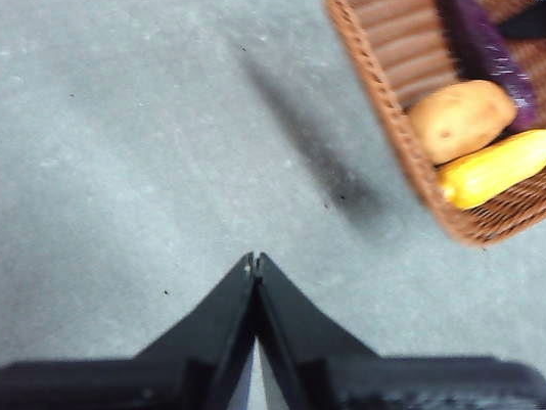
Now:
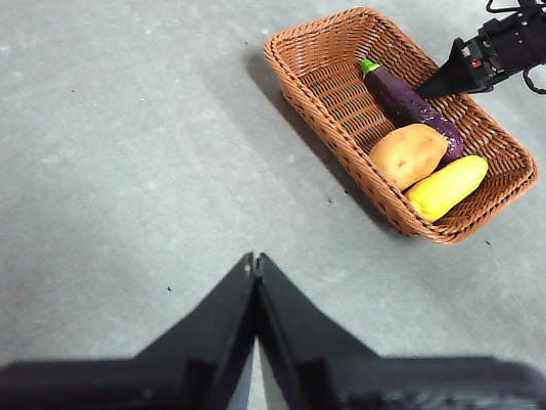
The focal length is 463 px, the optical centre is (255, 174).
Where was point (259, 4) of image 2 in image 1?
[257, 11]
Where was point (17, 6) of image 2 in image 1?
[18, 11]
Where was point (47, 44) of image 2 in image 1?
[47, 49]
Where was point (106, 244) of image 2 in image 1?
[104, 248]
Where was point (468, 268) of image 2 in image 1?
[464, 273]
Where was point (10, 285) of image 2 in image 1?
[8, 288]
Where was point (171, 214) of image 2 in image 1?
[169, 217]
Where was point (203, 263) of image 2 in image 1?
[201, 266]
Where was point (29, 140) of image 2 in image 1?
[28, 144]
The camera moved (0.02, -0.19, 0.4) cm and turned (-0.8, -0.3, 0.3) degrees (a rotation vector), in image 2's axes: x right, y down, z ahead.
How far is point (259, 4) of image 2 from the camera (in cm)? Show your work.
Same point in image 1: (257, 11)
Lens distortion: small
With the camera's turn undone = (257, 11) rotated by (0.8, 0.3, -0.3) degrees = (259, 4)
Shift in x = 259 - 259 = 0 px, too small to triangulate
Depth ≈ 65.8 cm
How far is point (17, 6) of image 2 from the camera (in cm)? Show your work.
Same point in image 1: (18, 11)
Lens distortion: small
With the camera's turn undone = (18, 11) rotated by (0.8, 0.3, -0.3) degrees = (19, 5)
Shift in x = 19 - 17 = 2 px, too small to triangulate
Depth ≈ 54.5 cm
